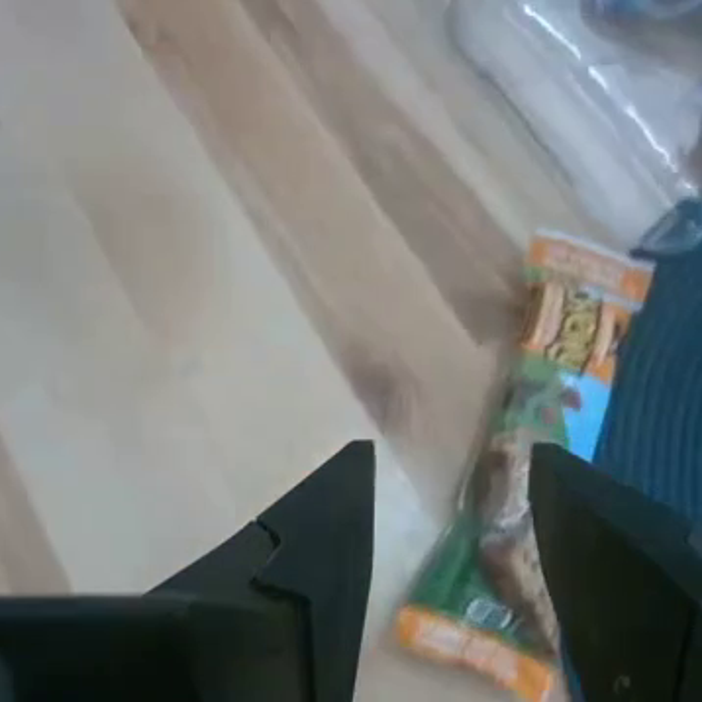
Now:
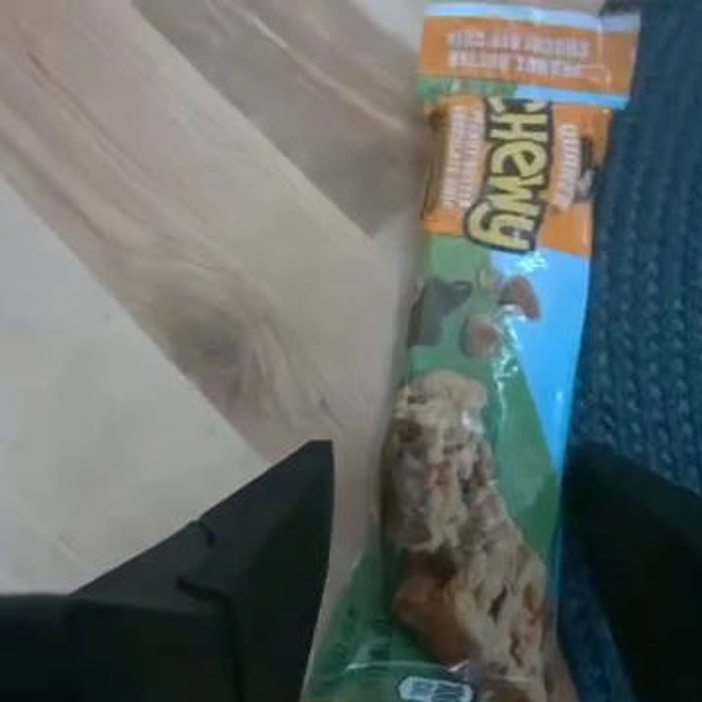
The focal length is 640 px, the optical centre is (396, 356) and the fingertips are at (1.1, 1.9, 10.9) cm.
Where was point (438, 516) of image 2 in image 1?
[510, 506]
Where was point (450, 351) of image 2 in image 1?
[529, 418]
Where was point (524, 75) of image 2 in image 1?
[586, 279]
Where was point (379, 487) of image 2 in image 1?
[471, 486]
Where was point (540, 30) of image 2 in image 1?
[598, 257]
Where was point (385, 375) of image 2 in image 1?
[477, 424]
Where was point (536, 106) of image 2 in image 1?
[593, 298]
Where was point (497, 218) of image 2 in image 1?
[564, 353]
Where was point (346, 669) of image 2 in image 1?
[436, 592]
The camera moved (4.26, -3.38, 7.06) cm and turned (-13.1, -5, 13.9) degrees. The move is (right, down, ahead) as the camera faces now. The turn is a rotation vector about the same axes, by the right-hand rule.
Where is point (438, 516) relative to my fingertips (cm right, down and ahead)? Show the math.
In image 1: (510, 506)
Lens distortion: small
Corrected for the turn = (510, 506) rotated by (13.1, 5, -13.9) degrees = (581, 322)
Shift in y = 322 - 516 = -194 px
Pixels from centre = 322 - 356 = -34 px
Depth = (focal length × move down - pixels from centre × move ahead) / shift = (640 × (-3.38) - (-34) × 7.06) / (-194) = (-2163.2 - (-240.04)) / (-194) = -1923.16 / (-194) = 9.9 cm
Right of the camera = (x - centre x) × depth / focal length = (438 - 396) × 9.9 / 640 = 0.6 cm
Down from the camera = (y - centre y) × depth / focal length = (516 - 356) × 9.9 / 640 = 2.5 cm
From the fingertips = (right, down, depth) - fingertips = (0.6, 2.5, 9.9) - (1.1, 1.9, 10.9) = (-0.5, 0.6, -1.0) cm
Between the fingers? yes
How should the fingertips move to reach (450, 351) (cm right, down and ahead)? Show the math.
In image 1: (529, 418)
Lens distortion: small
Corrected for the turn = (529, 418) rotated by (13.1, 5, -13.9) degrees = (583, 230)
Shift in x = 583 - 450 = 133 px
Pixels from centre = 583 - 396 = 187 px
Depth = (focal length × move right - pixels from centre × move ahead) / shift = (640 × 4.26 - 187 × 7.06) / 133 = (2726.4 - 1320.22) / 133 = 1406.18 / 133 = 10.6 cm
Right of the camera = (x - centre x) × depth / focal length = (450 - 396) × 10.6 / 640 = 0.9 cm
Down from the camera = (y - centre y) × depth / focal length = (351 - 356) × 10.6 / 640 = -0.1 cm
From the fingertips = (right, down, depth) - fingertips = (0.9, -0.1, 10.6) - (1.1, 1.9, 10.9) = (-0.2, -2.0, -0.3) cm
Between the fingers? no
